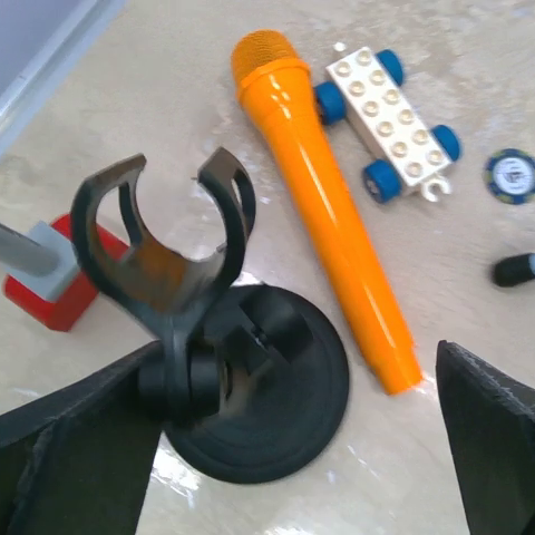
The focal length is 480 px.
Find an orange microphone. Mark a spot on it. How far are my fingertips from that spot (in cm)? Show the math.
Where the fingertips would meet: at (303, 350), depth ≈ 14.8 cm
Orange microphone: at (271, 71), depth ≈ 28.2 cm
Ahead = object depth - fingertip depth = 28.2 - 14.8 = 13.4 cm
Right of the fingertips ≈ -2.6 cm
Down from the fingertips ≈ -14.2 cm
Total distance = sqrt(ahead^2 + right^2 + down^2) = sqrt(13.4^2 + (-2.6)^2 + (-14.2)^2) = 19.7 cm
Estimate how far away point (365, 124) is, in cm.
30.0
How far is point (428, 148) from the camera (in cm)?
29.7
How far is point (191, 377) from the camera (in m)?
0.106
